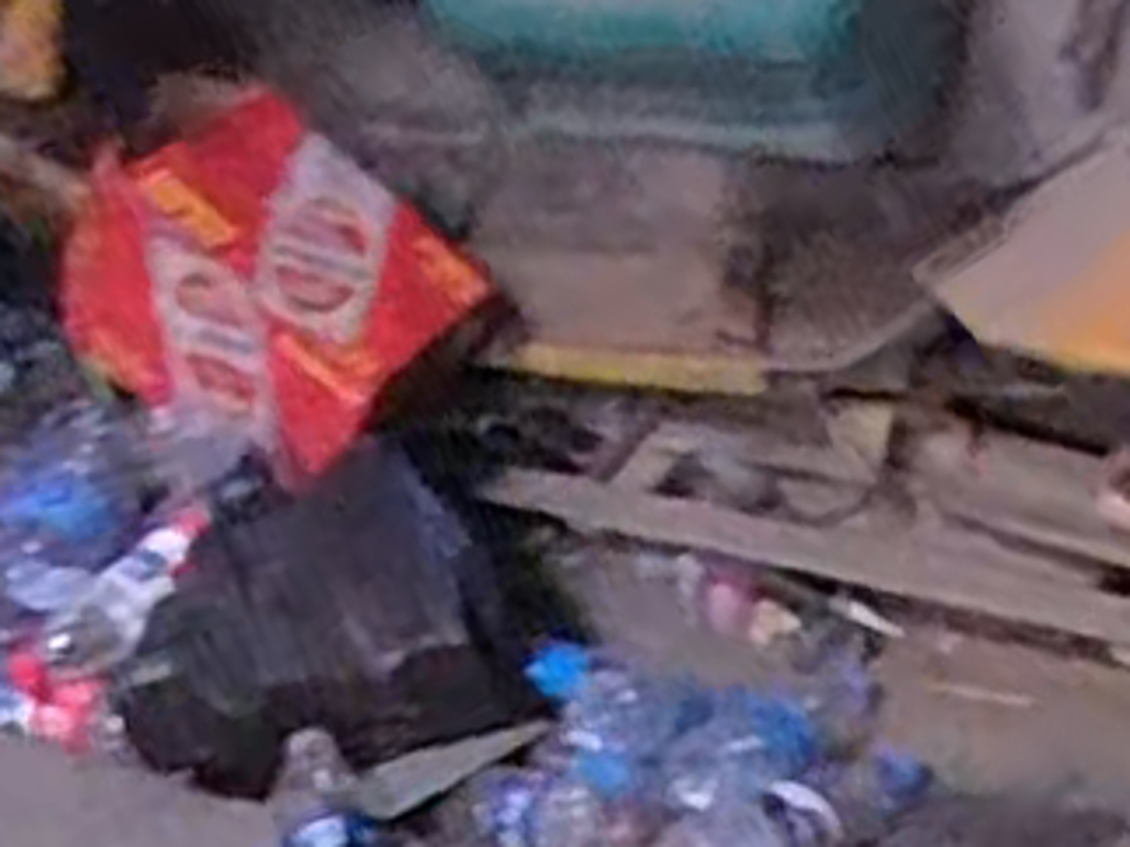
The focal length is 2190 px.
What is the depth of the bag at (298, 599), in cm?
172.4
